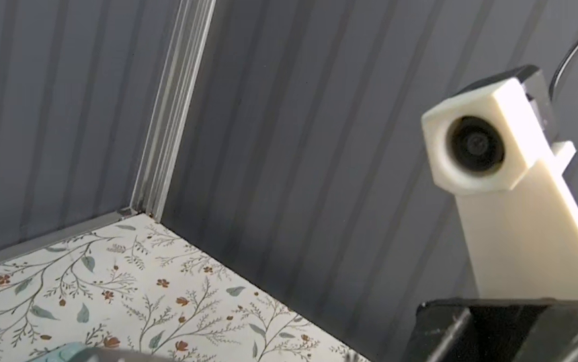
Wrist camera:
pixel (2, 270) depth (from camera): 57.4cm
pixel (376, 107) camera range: 61.3cm
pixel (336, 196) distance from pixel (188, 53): 31.0cm
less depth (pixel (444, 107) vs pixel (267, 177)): pixel (444, 107)
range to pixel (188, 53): 72.5cm
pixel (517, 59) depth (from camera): 52.0cm
